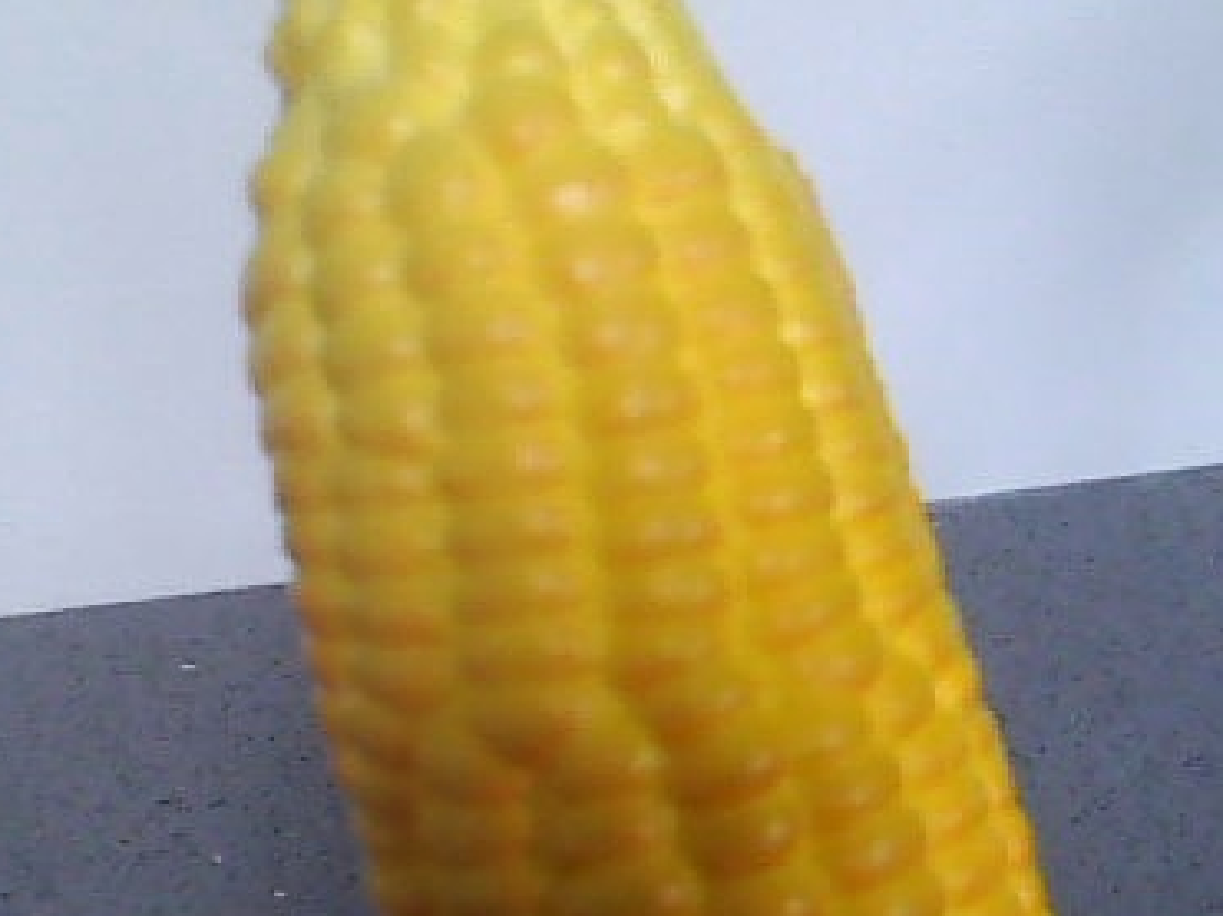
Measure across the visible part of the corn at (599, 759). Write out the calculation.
Actual size ~ 3.9 cm
Endpoints: (358, 819), (975, 668)
Apparent size = sqrt((975 - 358)**2 + (819 - 668)**2) = 635 px
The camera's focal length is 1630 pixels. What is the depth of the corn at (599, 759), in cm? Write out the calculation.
Distance = focal length * actual size / apparent size = 1630 * 3.9 / 635 = 10.0 cm
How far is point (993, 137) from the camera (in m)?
0.528
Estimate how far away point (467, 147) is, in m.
0.088
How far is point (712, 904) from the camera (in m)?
0.093
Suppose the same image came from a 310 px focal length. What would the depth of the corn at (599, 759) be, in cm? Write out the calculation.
Distance = focal length * actual size / apparent size = 310 * 3.9 / 635 = 1.9 cm
